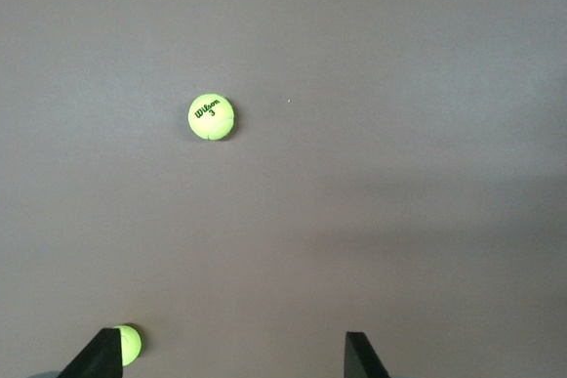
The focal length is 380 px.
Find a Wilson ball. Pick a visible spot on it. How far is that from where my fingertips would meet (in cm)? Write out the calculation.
Where the fingertips would meet: pixel (234, 352), depth: about 16.4 cm
Wilson ball: pixel (211, 116), depth: about 55.2 cm
Forward = object depth - fingertip depth = 55.2 - 16.4 = 38.8 cm
Right of the fingertips: about -5.8 cm
Down from the fingertips: about -19.7 cm
Straight-line distance = sqrt(forward^2 + right^2 + down^2) = sqrt(38.8^2 + (-5.8)^2 + (-19.7)^2) = 43.9 cm
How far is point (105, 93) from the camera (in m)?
0.606
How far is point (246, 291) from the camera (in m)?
0.659
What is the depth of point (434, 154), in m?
0.607
